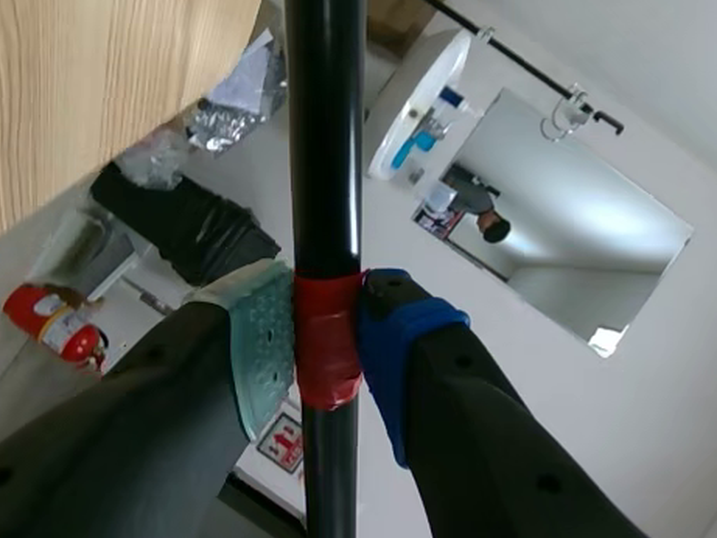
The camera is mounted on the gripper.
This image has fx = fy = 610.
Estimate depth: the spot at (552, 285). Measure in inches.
About 93in

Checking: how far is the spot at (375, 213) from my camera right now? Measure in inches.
About 93in

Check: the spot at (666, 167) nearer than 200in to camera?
Yes

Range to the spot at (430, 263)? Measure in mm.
About 2347mm

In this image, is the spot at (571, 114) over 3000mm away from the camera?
No

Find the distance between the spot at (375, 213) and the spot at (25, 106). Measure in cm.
About 209cm

